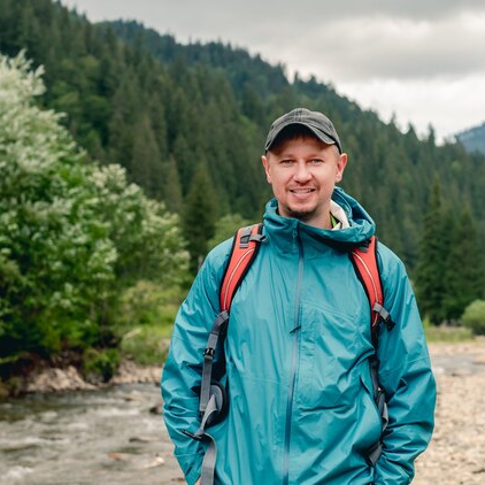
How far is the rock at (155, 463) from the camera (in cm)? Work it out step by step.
Edge pixels: (144, 466), (165, 461)
Physical size ≈ 37.4 cm
Size in pixels = sqrt((165 - 144)^2 + (466 - 461)^2) = 22 px
Focal length ≈ 730 px
Distance from the camera = focal length * physical size / size in pixels = 730 * 37.4 / 22 = 1241.0 cm
